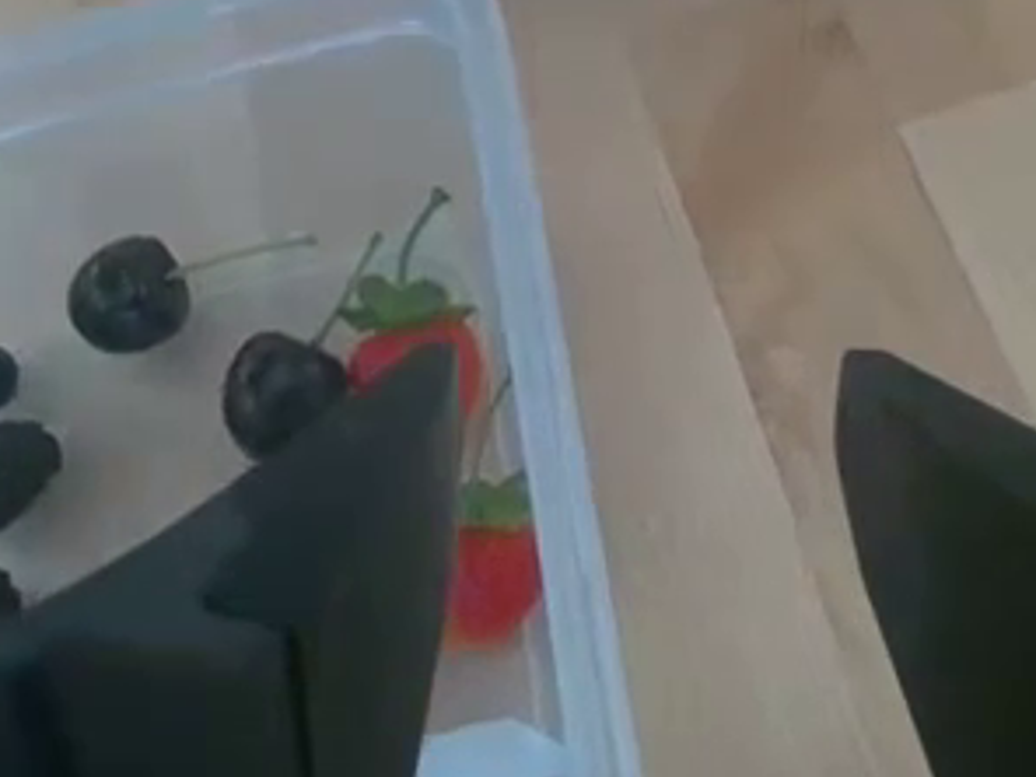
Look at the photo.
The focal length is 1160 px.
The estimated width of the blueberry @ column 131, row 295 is 23 millimetres.
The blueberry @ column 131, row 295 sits 238 millimetres from the camera.
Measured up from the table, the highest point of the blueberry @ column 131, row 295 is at 26 millimetres.
